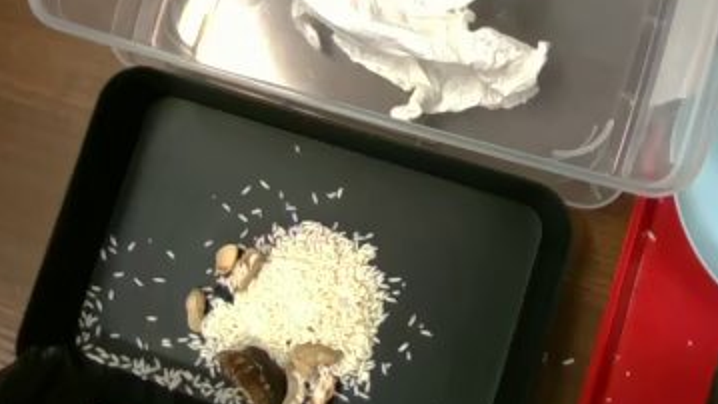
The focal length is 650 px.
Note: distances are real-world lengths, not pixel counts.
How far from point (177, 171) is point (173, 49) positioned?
0.246ft

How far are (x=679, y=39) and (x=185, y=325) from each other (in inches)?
12.42

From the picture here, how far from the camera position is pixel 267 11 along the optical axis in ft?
1.294

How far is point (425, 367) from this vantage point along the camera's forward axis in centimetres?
37.3

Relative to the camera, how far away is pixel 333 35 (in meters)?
0.378

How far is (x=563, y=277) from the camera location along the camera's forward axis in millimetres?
340

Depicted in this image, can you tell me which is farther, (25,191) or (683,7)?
(25,191)

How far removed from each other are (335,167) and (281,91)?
9.2cm

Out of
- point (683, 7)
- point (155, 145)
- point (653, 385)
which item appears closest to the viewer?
point (683, 7)

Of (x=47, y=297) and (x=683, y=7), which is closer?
(x=683, y=7)

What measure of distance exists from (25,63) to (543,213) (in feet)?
1.102

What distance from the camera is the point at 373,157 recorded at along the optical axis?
0.380 metres

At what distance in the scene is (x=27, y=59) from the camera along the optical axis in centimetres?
42.1

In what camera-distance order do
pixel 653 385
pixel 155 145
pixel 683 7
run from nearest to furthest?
pixel 683 7 < pixel 653 385 < pixel 155 145

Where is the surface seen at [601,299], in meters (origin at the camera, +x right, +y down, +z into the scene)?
(0.136, 0.054, 0.360)

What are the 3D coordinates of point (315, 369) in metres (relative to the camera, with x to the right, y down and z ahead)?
(-0.024, 0.094, 0.377)

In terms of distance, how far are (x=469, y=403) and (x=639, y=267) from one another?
0.121m

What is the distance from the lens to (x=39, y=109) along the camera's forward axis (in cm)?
41.9

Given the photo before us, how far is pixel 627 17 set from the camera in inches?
14.16

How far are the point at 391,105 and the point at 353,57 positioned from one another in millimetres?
35

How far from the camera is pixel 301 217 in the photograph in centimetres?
38.6

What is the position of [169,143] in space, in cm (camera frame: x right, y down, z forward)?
(-11.5, -3.6, 40.0)
